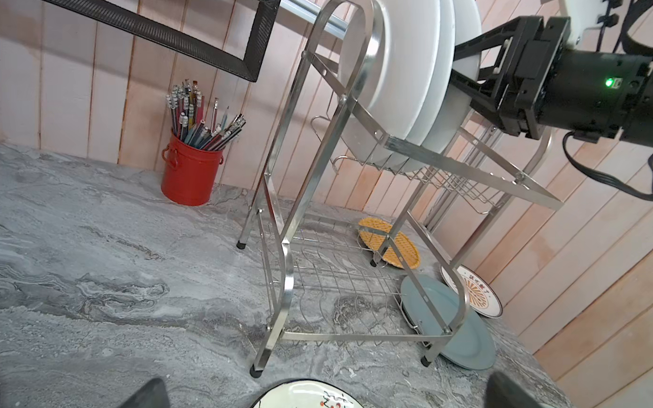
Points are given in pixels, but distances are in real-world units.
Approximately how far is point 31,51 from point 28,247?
0.31m

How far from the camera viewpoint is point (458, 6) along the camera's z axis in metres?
0.29

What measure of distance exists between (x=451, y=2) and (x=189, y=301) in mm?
454

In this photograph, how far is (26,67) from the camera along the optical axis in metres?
0.51

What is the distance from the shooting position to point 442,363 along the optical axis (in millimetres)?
580

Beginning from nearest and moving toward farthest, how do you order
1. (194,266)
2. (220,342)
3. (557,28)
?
(557,28) → (220,342) → (194,266)

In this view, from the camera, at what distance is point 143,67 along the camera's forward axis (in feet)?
1.88

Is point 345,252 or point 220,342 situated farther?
point 345,252

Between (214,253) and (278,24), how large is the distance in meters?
0.42

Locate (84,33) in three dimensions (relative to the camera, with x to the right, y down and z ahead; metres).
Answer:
(-0.392, -0.257, 0.521)

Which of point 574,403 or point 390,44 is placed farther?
point 574,403

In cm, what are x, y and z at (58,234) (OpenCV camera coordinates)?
(-37.4, 4.0, 44.2)

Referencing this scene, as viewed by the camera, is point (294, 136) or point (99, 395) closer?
point (99, 395)

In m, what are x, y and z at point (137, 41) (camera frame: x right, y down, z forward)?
(-0.325, -0.260, 0.551)

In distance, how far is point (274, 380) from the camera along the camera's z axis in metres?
0.41

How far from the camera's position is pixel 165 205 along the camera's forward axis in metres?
0.58

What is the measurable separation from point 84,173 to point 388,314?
601 mm

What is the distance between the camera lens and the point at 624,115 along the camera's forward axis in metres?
0.23

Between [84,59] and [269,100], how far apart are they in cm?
32.2

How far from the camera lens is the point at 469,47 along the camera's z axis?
0.29 metres

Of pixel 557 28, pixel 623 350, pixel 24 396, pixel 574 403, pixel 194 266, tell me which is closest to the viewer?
pixel 557 28

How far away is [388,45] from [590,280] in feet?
2.49

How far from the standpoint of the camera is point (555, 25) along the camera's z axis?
0.786ft
